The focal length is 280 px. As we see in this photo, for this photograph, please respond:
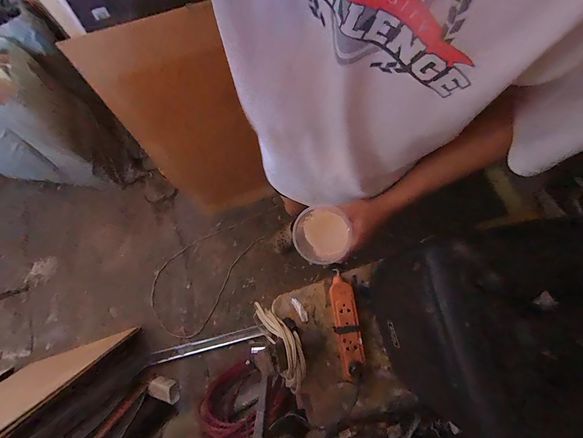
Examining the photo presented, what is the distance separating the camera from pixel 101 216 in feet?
4.914

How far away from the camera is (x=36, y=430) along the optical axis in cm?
69.8

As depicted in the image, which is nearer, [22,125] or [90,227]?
[22,125]

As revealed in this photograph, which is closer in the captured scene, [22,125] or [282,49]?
[282,49]

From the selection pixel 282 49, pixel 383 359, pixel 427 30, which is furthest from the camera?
pixel 383 359

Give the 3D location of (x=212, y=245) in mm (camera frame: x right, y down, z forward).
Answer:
(-396, 132, 1375)

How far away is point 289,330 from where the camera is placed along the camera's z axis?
0.586m

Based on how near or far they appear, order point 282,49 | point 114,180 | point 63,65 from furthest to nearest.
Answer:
point 114,180, point 63,65, point 282,49

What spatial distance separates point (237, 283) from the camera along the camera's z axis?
4.330 feet

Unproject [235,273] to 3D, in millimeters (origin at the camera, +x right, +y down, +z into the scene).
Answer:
(-269, 264, 1325)

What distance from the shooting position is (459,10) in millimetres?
187

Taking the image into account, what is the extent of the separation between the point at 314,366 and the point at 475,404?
321mm

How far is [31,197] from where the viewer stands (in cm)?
155.7

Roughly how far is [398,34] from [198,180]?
3.755ft

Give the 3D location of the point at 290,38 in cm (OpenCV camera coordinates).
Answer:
(-0.1, -18.5, 28.3)

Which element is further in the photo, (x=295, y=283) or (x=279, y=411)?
(x=295, y=283)

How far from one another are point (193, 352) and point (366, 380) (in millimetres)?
903

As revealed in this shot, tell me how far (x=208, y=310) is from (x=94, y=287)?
1.830 ft

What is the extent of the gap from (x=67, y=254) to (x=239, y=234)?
0.885 m

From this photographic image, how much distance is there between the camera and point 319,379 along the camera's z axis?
602 mm

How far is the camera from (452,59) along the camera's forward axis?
21.7 centimetres

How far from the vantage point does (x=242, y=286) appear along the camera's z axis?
1318 mm

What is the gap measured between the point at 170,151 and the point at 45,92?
1.567ft
